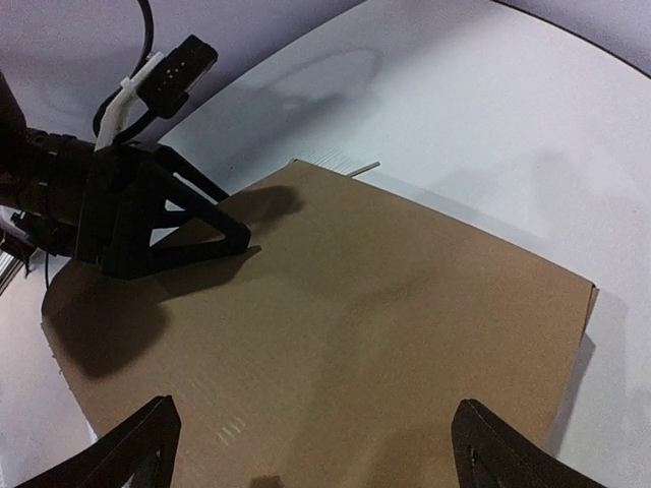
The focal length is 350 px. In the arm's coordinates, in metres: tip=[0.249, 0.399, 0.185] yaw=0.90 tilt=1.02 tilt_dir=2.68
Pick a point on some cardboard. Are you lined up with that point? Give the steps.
Cardboard: pixel (317, 358)
Spot straight below the gripper: (358, 423)
Gap right in the picture ≈ -0.020 m
Gap up in the picture ≈ 0.033 m
Picture right, in the arm's axes = (cos(yaw), sin(yaw)) = (cos(0.90), sin(0.90)) = (0.622, 0.783)
Picture up, in the arm's axes = (-sin(yaw), cos(yaw)) = (-0.783, 0.622)
Move = gap right × picture right + gap up × picture up = -0.020 × (0.622, 0.783) + 0.033 × (-0.783, 0.622) = (-0.038, 0.005) m
New position = tip + move = (0.249, 0.399) + (-0.038, 0.005) = (0.211, 0.404) m
Length of the move = √((-0.038)² + 0.005²) = 0.038 m
Lined up (within 0.02 m)? 0.038 ≥ 0.02, so no
